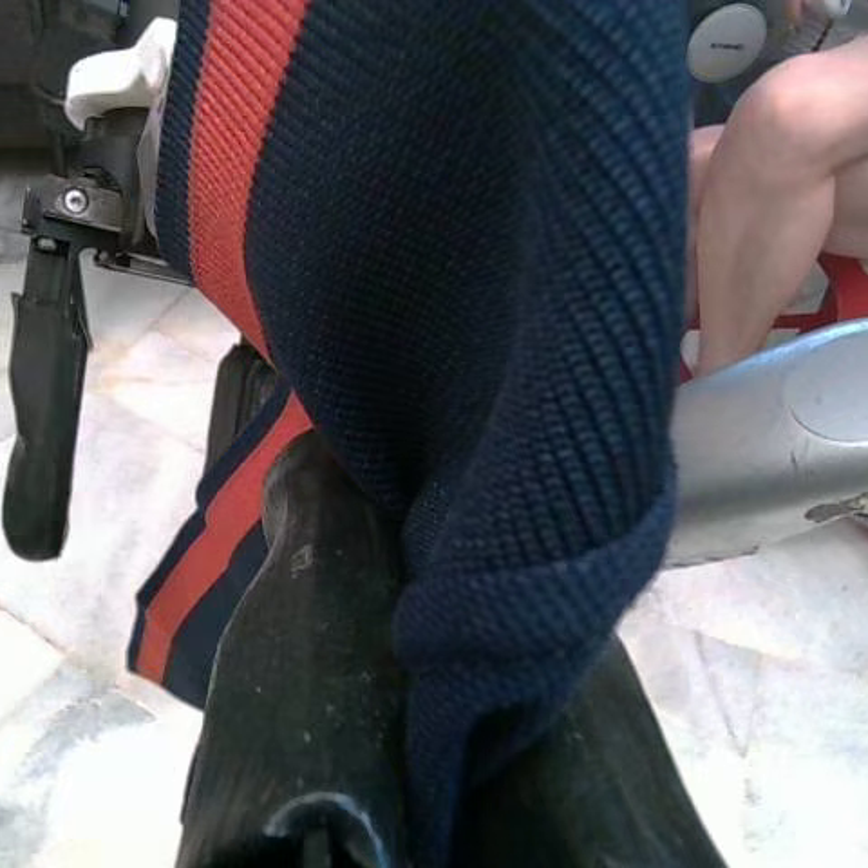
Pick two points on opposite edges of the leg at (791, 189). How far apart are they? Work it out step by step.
Real size ≈ 14.0 cm
Endpoints: (719, 138), (831, 218)
Apparent size = sqrt((831 - 719)^2 + (218 - 138)^2) = 138 px
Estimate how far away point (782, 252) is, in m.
0.75
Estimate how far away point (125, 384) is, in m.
1.12
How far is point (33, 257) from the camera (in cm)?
17.9
